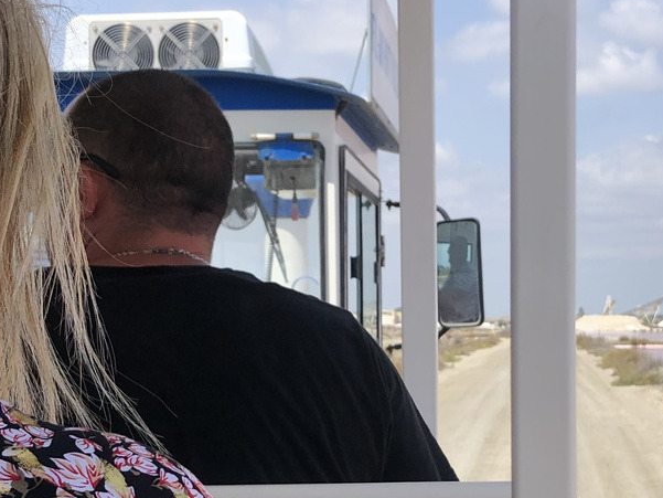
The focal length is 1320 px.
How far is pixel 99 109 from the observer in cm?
240

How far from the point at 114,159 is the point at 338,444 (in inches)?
25.1

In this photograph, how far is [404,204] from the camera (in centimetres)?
320

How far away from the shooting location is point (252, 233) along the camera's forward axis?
576 cm

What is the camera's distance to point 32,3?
3.35ft

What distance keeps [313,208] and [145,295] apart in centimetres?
358

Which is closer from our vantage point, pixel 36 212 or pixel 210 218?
pixel 36 212

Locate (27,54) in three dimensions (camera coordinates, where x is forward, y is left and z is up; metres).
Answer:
(0.99, 0.22, 0.14)

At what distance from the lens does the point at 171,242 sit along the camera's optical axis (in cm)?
232

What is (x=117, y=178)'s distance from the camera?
2348 mm

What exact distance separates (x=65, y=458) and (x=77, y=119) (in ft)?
5.50

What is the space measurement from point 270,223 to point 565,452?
508cm

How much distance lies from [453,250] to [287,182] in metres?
2.32

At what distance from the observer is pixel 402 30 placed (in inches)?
126

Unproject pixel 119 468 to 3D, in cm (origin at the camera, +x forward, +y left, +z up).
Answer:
(81, 13, -14)

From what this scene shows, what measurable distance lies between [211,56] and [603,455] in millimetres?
15418

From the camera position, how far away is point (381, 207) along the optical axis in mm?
7109

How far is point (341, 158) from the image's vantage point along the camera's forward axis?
592 centimetres

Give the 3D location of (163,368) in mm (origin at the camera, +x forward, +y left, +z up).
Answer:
(2129, 267, -192)
